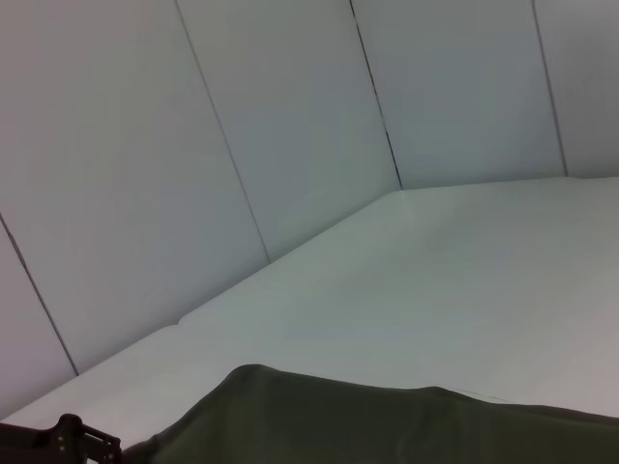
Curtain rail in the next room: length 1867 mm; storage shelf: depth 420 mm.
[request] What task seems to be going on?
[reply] Handling or folding fabric
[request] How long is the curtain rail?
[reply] 1867 mm
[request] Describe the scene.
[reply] A dark green piece of fabric lies across the bottom of the view on a plain white surface. Pale panels with thin dark seams stand behind it, and part of a black object shows at the lower left.
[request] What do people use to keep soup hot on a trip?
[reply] A vacuum flask
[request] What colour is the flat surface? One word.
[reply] White
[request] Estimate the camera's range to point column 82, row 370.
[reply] Roughly 89.9 cm
